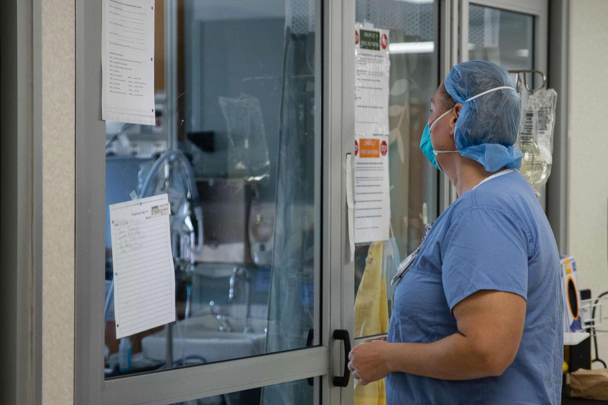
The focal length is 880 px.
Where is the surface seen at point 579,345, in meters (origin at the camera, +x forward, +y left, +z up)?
(2.66, -0.85, -0.44)

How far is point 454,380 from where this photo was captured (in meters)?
1.71

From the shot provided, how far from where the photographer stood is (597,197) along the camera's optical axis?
10.9 ft

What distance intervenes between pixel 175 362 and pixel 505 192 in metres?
0.91

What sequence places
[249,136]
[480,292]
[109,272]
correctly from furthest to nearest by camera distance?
[249,136], [109,272], [480,292]

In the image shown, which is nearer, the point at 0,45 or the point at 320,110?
the point at 0,45

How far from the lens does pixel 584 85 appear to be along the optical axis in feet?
10.6

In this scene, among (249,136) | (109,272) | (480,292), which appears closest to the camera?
(480,292)

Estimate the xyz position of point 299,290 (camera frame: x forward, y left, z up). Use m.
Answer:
(2.44, 0.01, -0.24)

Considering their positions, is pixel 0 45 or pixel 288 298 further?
pixel 288 298

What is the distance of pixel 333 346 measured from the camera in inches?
96.3

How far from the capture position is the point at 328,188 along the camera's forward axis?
7.95 feet

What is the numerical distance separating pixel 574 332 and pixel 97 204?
4.67 feet

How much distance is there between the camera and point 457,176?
1.88 meters

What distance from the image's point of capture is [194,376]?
2117 mm

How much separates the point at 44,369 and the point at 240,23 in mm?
1027

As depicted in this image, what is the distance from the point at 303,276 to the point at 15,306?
88 centimetres

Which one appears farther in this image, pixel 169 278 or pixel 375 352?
pixel 169 278

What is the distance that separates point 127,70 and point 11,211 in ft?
1.38

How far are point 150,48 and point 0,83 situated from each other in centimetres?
38

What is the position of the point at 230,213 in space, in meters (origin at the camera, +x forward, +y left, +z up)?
(2.34, 0.19, -0.03)

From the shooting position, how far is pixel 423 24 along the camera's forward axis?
9.01 feet

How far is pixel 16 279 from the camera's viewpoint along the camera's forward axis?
1766 mm
